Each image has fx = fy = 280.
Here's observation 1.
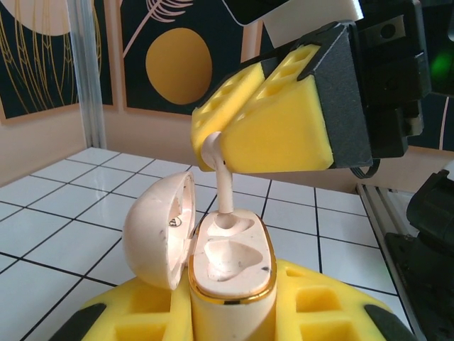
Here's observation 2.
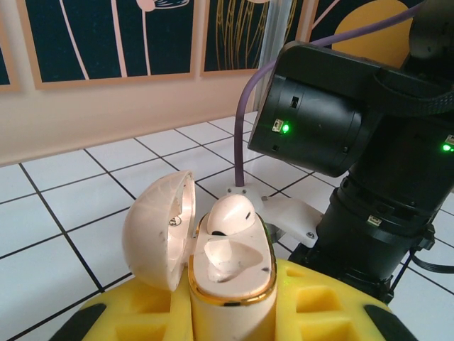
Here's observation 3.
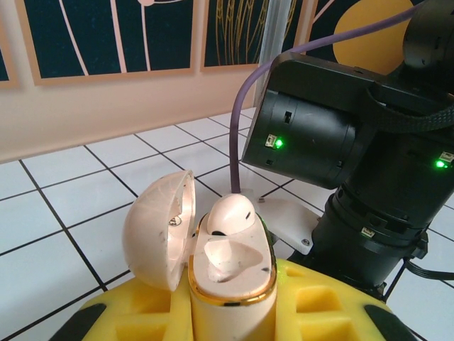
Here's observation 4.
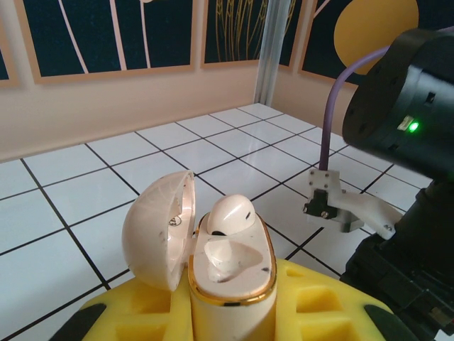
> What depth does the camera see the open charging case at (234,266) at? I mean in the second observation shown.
7.4 centimeters
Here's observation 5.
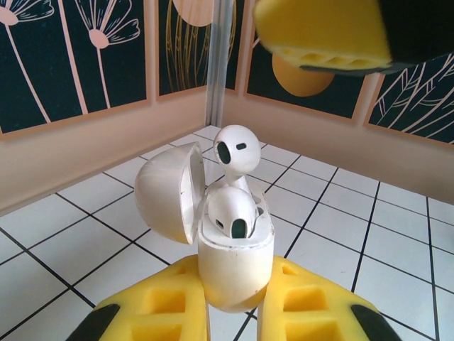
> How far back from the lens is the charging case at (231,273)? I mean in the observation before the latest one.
7.3 centimeters
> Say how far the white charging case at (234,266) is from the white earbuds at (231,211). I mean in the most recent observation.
1.3 centimeters
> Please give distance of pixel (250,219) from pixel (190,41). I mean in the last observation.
76.1 centimeters
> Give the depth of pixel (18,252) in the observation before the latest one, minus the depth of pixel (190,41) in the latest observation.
-44.1 centimeters
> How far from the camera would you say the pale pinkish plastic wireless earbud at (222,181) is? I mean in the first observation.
10.0 centimeters
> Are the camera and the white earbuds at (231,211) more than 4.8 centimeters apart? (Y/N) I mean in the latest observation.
Y
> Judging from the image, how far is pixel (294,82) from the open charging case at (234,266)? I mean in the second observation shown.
11.0 centimeters
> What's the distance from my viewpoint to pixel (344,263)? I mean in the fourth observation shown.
33.2 centimeters
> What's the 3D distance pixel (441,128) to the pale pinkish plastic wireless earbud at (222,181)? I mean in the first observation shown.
68.7 centimeters
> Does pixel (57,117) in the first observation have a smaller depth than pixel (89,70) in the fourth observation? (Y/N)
N
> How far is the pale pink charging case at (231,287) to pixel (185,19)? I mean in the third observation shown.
63.6 centimeters
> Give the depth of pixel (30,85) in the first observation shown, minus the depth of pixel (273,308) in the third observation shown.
54.6 centimeters
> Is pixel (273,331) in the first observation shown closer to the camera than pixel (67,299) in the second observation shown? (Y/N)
Y
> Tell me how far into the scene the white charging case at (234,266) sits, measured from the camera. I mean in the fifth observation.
6.7 centimeters
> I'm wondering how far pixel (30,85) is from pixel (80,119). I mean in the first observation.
16.9 centimeters
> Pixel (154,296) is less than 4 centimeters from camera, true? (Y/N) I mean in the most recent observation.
N
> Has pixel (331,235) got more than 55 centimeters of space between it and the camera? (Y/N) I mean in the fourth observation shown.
N
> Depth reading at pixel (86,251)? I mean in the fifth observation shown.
39.5 centimeters
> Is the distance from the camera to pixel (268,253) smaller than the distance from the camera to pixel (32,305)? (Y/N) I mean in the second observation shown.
Y
